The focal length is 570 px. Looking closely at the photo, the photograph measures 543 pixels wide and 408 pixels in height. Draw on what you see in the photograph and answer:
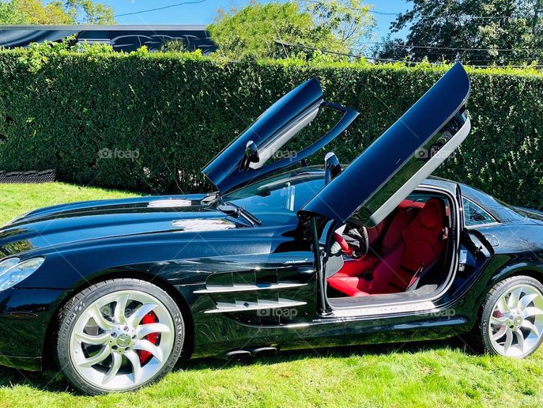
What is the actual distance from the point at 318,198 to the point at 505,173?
17.0 feet

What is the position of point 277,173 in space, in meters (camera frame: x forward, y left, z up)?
(4.61, -0.04, 0.25)

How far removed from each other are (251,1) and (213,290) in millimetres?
25805

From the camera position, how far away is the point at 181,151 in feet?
33.2

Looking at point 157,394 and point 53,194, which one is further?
point 53,194

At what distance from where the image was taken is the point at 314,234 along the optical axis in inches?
138

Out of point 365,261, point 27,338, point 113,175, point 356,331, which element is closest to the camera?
point 27,338

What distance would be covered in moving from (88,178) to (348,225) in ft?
26.6

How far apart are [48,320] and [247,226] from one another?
1.34m

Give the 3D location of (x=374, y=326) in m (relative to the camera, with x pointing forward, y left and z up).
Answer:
(3.82, -0.69, -0.83)

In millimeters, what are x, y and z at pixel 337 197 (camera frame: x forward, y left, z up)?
(3367, -394, 40)

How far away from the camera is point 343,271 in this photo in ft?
14.8

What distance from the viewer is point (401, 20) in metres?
38.9

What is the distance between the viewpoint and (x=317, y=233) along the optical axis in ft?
11.6

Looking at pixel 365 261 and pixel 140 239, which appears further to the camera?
pixel 365 261

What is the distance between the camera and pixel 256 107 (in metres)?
9.36

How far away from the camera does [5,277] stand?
324 centimetres

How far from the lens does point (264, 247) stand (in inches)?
140

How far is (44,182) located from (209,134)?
3.66m

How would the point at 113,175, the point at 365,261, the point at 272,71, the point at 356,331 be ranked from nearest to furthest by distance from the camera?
1. the point at 356,331
2. the point at 365,261
3. the point at 272,71
4. the point at 113,175

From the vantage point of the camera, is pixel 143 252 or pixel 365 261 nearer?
pixel 143 252

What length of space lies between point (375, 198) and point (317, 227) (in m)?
0.44

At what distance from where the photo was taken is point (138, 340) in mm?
3302
